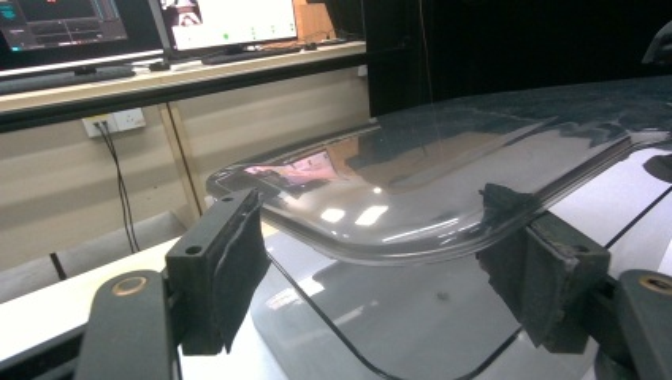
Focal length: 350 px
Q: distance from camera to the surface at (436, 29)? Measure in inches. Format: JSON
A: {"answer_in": 50.0}
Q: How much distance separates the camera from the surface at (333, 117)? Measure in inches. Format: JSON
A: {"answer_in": 66.4}
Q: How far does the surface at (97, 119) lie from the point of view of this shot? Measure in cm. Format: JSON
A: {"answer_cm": 108.8}
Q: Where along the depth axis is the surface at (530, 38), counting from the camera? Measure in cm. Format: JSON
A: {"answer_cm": 110.3}
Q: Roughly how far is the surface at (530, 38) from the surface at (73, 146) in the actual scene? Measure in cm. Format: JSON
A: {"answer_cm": 150.2}
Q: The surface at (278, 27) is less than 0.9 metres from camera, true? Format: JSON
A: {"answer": false}
